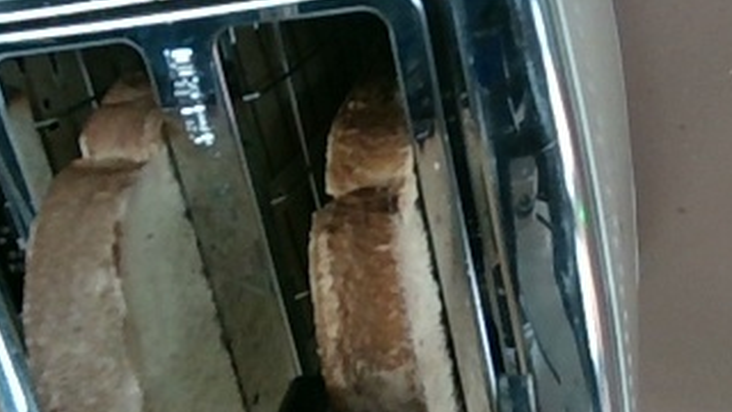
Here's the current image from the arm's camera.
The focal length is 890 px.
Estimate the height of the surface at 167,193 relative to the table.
Approximately 19.1 centimetres.
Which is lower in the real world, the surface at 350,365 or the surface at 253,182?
The surface at 253,182.
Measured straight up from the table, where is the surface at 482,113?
Approximately 18.2 centimetres.
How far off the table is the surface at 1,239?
Approximately 18.2 centimetres.
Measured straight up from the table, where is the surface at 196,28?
Approximately 18.2 centimetres.
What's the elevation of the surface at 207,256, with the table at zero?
Approximately 18.7 centimetres.
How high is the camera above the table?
Approximately 34.0 centimetres.
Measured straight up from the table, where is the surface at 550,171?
Approximately 18.0 centimetres.
